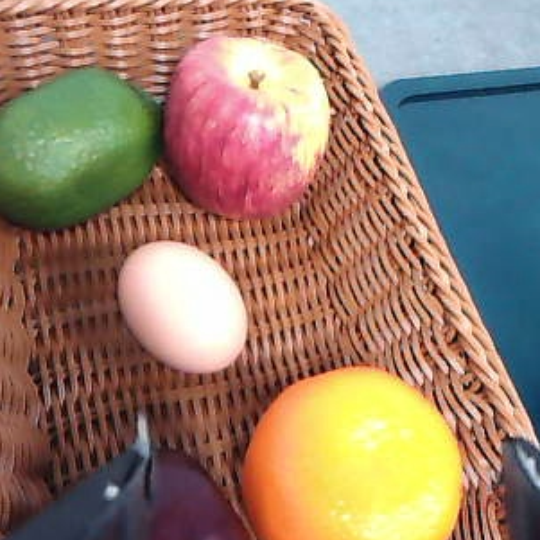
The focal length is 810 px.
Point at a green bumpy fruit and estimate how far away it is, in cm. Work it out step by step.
Pixel: (65, 149)
Endpoints: (37, 89), (98, 211)
Size in pixels = √((98 − 37)² + (211 − 89)²) = 136 px
Real size ≈ 5.3 cm
Distance = focal length × real size / size in pixels = 810 × 5.3 / 136 = 31.6 cm
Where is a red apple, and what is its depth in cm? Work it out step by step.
Pixel: (248, 104)
Endpoints: (234, 216), (256, 40)
Size in pixels = √((256 − 234)² + (216 − 40)²) = 177 px
Real size ≈ 7.6 cm
Distance = focal length × real size / size in pixels = 810 × 7.6 / 177 = 34.8 cm
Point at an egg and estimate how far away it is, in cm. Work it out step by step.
Pixel: (183, 307)
Endpoints: (130, 254), (234, 358)
Size in pixels = √((234 − 130)² + (358 − 254)²) = 147 px
Real size ≈ 5.8 cm
Distance = focal length × real size / size in pixels = 810 × 5.8 / 147 = 32.0 cm
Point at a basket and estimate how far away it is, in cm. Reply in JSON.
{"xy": [33, 377], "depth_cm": 31.6}
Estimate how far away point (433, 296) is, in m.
0.328
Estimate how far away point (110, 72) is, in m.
0.340
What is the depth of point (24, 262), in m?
0.341
